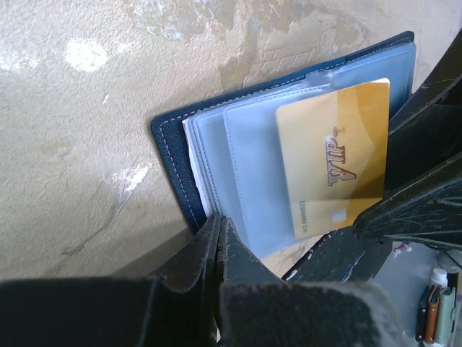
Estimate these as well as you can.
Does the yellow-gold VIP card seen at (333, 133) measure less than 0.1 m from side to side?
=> Yes.
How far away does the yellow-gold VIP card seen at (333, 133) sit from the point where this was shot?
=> 140 mm.
